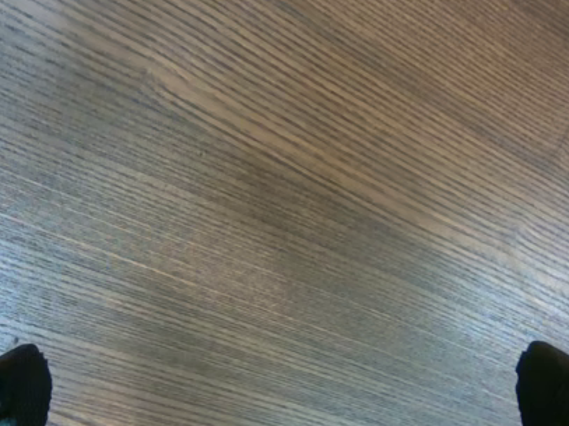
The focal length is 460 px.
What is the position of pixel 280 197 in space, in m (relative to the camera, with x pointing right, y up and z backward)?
(-0.002, 0.006, -0.176)

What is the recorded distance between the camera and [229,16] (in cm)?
16.1

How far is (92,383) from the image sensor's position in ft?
0.573

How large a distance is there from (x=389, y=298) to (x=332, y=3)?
119 millimetres

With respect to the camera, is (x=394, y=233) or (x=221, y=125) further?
(x=394, y=233)

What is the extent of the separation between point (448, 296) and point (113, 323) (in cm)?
13.8

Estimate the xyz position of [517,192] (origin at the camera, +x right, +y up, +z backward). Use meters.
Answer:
(0.101, 0.009, -0.195)

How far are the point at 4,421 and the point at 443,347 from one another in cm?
17.2

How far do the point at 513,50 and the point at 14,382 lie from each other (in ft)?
0.658

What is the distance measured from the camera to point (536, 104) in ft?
0.622

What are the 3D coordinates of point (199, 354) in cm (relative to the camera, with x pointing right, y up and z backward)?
(-3.4, -5.6, -18.0)

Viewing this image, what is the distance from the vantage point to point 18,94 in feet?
0.503

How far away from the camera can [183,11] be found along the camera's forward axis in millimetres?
158

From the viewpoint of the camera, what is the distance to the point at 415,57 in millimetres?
177

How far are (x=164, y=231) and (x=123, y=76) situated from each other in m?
0.057

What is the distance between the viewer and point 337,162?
0.583 feet

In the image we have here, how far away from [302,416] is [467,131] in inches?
5.45

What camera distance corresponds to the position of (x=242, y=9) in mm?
162

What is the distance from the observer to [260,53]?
6.52 inches

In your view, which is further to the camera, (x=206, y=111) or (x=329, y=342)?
(x=329, y=342)
